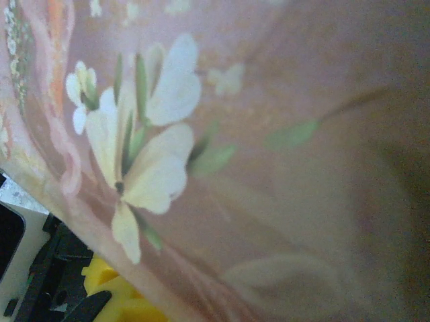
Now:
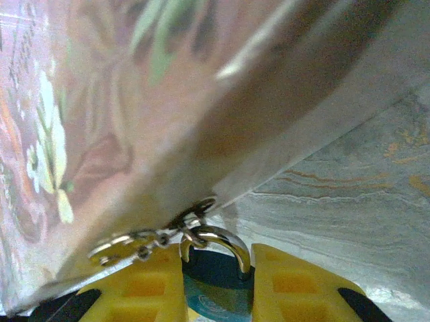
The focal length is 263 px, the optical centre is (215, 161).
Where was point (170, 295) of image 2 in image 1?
on the gripper
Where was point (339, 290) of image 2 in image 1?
on the gripper
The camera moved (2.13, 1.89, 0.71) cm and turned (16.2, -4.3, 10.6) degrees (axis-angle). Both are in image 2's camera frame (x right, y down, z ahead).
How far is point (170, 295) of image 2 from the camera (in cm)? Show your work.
In image 1: it moves with the camera, so can't triangulate
Depth by eye ≈ 6.4 cm
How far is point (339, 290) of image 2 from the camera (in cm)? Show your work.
In image 1: it moves with the camera, so can't triangulate
Depth by eye ≈ 6.2 cm
